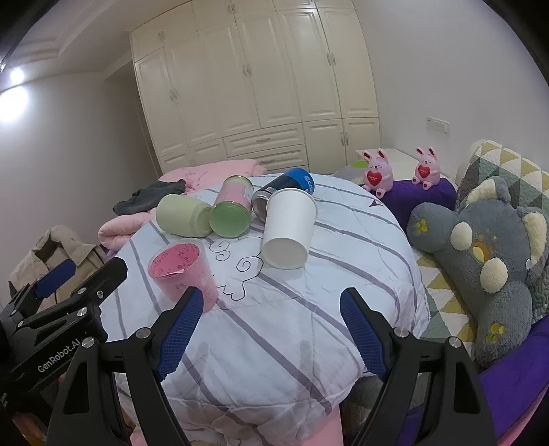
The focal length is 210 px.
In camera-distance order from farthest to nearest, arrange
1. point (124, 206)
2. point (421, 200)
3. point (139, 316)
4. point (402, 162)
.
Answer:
point (402, 162) → point (124, 206) → point (421, 200) → point (139, 316)

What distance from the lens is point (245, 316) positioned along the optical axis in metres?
0.202

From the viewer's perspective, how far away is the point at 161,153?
1990 mm

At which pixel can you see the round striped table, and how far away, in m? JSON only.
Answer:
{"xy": [292, 326], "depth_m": 0.183}

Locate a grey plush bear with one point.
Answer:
[480,254]

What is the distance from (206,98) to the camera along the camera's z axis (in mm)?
1676

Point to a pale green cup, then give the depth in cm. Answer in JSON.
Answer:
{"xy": [184, 219], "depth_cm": 33.3}

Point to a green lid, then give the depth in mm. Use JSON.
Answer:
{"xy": [232, 212], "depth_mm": 316}

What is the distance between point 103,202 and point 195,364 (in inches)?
117.86

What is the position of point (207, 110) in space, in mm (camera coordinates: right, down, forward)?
(-623, -1225, 1748)

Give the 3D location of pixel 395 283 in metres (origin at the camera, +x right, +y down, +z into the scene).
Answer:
(0.137, 0.053, 0.200)

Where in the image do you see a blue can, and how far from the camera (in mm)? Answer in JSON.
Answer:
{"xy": [295, 179], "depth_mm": 350}

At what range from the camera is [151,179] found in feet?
10.679

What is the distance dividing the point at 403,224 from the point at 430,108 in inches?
36.02

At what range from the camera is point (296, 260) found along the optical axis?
0.237 meters

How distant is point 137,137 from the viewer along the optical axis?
9.241ft

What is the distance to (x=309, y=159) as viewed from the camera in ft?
6.495

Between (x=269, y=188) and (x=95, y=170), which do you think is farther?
(x=95, y=170)

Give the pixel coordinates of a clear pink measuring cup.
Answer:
(182, 271)

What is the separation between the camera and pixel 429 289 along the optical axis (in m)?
0.501

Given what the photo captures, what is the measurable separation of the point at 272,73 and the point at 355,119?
0.900 meters

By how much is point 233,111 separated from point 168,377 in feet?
6.876

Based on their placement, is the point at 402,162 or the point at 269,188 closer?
the point at 269,188
